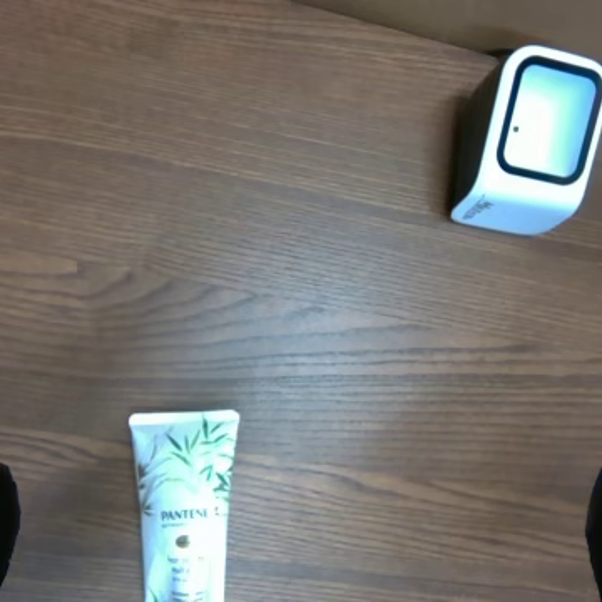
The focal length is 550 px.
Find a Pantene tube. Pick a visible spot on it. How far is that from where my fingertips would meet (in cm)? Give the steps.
Where the fingertips would meet: at (289, 495), depth ≈ 9.5 cm
Pantene tube: at (181, 442), depth ≈ 38.4 cm
Forward = object depth - fingertip depth = 38.4 - 9.5 = 28.9 cm
Right of the fingertips ≈ -7.9 cm
Down from the fingertips ≈ 6.5 cm
Distance = √(forward² + right² + down²) = √(28.9² + (-7.9)² + 6.5²) = 30.7 cm
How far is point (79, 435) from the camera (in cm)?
38.0
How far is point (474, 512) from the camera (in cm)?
42.7
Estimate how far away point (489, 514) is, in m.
0.43
